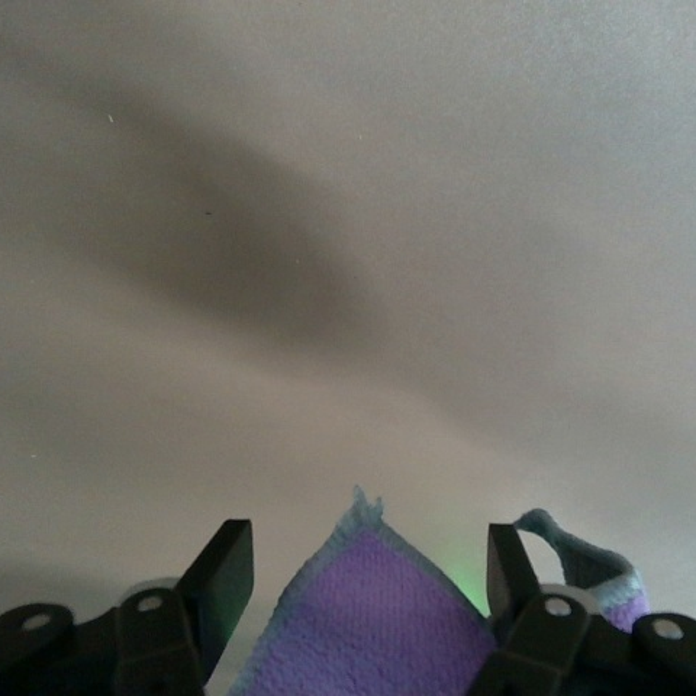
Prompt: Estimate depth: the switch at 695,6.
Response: Not in view

